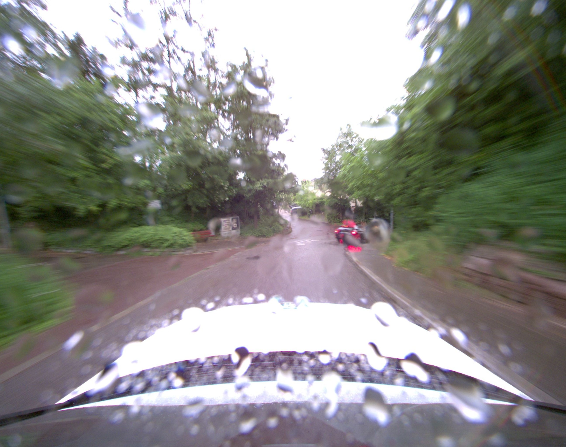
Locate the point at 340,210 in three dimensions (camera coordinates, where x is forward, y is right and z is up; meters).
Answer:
(31.65, 8.06, 1.67)

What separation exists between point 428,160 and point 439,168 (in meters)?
0.38

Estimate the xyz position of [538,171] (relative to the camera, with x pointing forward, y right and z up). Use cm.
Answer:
(331, 393, 78)

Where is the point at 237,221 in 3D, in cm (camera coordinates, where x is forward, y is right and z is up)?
(1632, -380, 3)

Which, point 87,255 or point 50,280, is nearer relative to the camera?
point 50,280

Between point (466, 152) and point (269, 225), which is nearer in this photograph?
point (466, 152)

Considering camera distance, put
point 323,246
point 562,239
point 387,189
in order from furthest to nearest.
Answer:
point 323,246 > point 387,189 > point 562,239

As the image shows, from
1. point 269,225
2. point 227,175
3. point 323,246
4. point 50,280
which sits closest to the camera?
point 50,280

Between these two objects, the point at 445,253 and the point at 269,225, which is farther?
the point at 269,225

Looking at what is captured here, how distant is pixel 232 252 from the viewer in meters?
10.9

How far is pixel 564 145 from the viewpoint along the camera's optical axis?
3220mm

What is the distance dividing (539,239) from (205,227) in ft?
52.4

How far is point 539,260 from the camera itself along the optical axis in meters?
3.14

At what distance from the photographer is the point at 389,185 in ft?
24.6

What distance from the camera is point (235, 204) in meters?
21.0

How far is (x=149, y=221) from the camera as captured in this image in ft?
43.3

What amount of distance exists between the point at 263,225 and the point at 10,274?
56.2 feet

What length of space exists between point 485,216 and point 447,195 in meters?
1.37

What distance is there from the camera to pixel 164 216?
14.2 meters

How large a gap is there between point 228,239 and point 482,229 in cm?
1397

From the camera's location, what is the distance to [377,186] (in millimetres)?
10141

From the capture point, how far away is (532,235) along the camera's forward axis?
3.19 m

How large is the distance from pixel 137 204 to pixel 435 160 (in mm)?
13385
